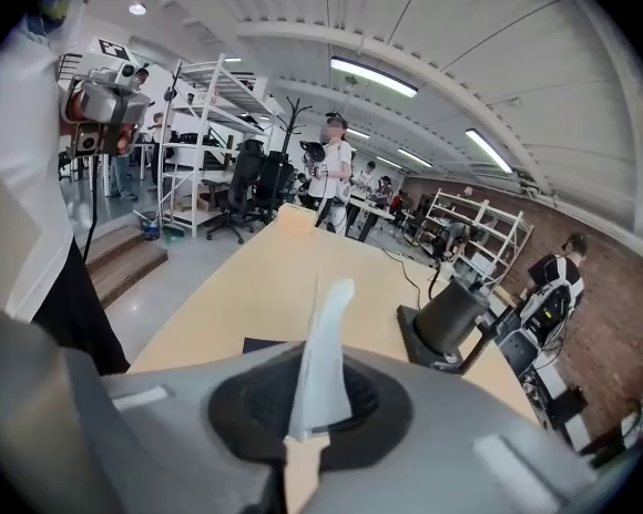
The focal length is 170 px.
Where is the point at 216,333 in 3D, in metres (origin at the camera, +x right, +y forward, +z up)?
(-0.173, 0.233, -0.128)

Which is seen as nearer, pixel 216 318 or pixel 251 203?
pixel 216 318

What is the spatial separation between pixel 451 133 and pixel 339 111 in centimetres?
278.3

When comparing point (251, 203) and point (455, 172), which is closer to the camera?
point (251, 203)

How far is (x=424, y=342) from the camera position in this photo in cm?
32.0

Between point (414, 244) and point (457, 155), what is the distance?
8.959ft

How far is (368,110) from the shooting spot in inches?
119.41

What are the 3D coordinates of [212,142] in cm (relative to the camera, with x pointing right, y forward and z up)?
(-127.8, 152.8, 136.5)

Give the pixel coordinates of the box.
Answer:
(262, 346)

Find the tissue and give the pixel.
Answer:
[324,353]

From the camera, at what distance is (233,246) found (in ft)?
5.84

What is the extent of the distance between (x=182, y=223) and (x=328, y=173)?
1.76 metres

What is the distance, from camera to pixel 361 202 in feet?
8.78

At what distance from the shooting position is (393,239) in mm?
4379

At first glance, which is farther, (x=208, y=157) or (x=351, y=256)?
(x=208, y=157)

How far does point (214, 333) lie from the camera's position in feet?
0.76

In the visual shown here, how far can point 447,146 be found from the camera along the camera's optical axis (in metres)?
3.07

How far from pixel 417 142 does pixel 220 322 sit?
5487 millimetres

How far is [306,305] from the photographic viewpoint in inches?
14.37
